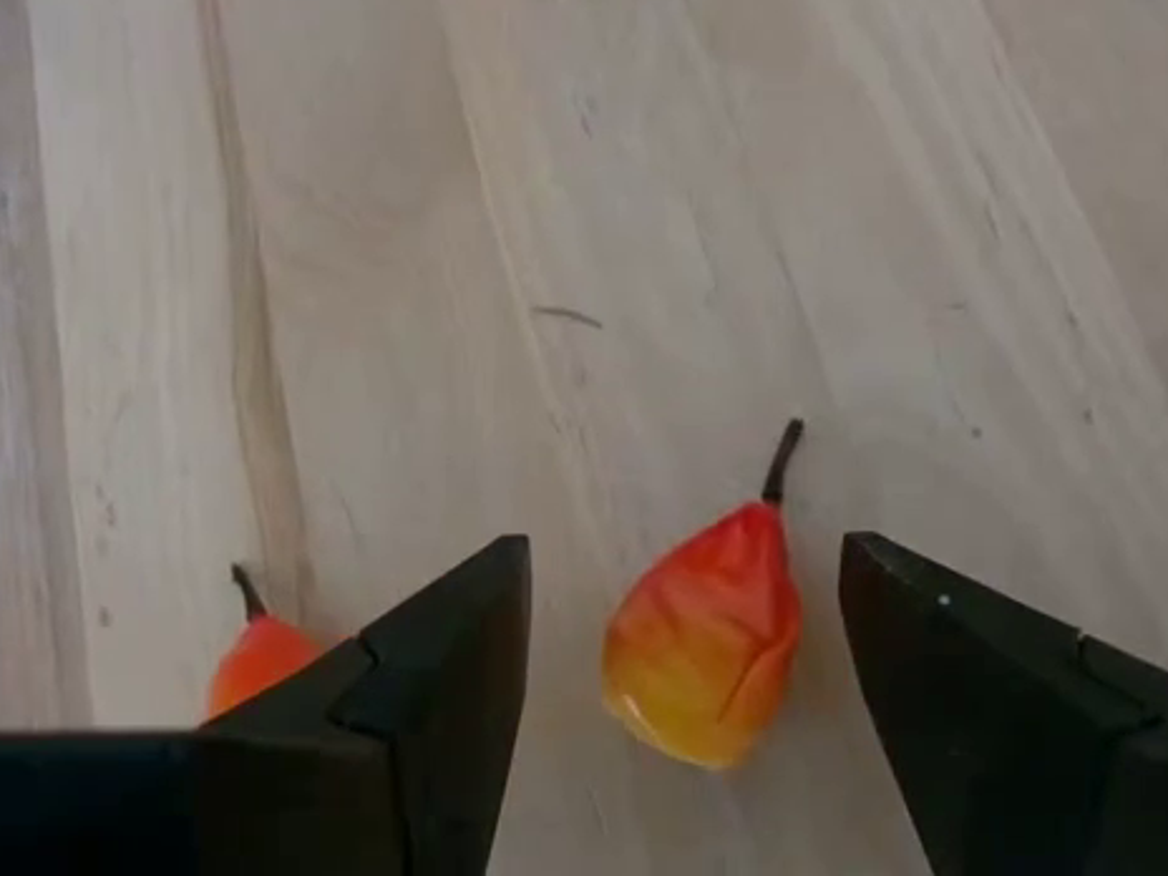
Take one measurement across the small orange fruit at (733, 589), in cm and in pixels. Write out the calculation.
Physical size ≈ 2.1 cm
Edge pixels: (676, 545), (799, 640)
Apparent size = sqrt((799 - 676)^2 + (640 - 545)^2) = 155 px
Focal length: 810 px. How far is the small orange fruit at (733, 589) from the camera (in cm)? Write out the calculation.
Depth = focal length * physical size / apparent size = 810 * 2.1 / 155 = 11.0 cm
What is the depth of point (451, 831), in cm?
7.1
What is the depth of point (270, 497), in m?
0.146
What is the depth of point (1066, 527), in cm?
11.7
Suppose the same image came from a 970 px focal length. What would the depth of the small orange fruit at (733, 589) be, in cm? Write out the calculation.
Depth = focal length * physical size / apparent size = 970 * 2.1 / 155 = 13.1 cm
